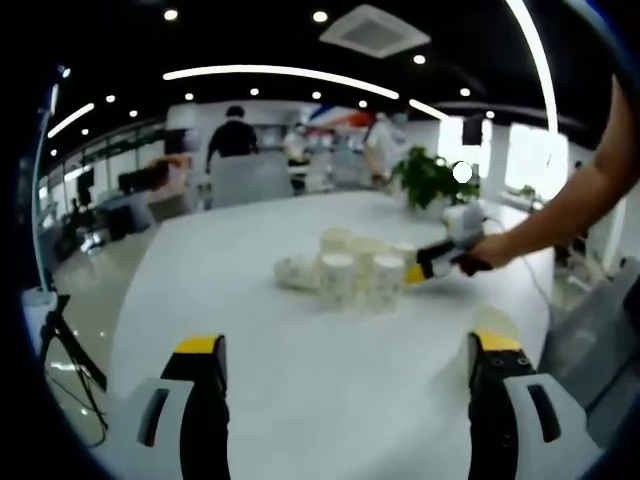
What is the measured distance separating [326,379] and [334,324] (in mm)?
100

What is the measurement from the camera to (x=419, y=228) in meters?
0.752

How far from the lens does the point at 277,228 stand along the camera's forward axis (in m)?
0.685

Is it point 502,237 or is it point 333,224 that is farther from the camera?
point 333,224

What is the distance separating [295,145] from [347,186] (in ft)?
6.612

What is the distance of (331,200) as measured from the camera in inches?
43.00

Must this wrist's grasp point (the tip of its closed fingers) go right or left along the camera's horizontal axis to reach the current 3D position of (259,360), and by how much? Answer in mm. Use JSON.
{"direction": "left", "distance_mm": 105}

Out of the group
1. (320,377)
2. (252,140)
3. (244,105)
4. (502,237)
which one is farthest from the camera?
(244,105)

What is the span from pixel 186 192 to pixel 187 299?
1.524 m

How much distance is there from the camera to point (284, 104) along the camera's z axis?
4113 millimetres

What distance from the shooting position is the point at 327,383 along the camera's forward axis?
8.52 inches

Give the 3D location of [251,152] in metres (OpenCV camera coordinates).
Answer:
(-1.000, -1.039, 2.065)

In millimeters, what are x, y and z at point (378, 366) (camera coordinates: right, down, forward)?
(48, 156, 242)

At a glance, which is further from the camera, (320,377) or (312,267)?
(312,267)

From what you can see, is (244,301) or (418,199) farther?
(418,199)

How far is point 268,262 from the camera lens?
0.476 meters

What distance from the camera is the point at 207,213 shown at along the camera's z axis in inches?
33.57

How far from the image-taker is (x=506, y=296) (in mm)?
364

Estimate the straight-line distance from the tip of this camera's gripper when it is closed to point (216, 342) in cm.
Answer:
7.2

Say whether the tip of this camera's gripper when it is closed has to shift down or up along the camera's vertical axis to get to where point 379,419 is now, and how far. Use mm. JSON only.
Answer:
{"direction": "down", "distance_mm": 137}

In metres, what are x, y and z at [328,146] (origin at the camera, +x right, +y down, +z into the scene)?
(-0.313, -2.439, 4.846)

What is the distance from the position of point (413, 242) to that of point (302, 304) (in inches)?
16.00

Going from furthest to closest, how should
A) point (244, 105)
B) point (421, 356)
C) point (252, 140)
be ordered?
point (244, 105) → point (252, 140) → point (421, 356)

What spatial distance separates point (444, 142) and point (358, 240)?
18.460ft

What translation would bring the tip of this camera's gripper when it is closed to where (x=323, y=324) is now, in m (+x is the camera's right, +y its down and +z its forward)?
(-0.025, 0.070, 0.188)

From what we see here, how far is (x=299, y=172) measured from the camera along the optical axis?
279.1cm

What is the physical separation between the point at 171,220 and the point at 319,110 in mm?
4973
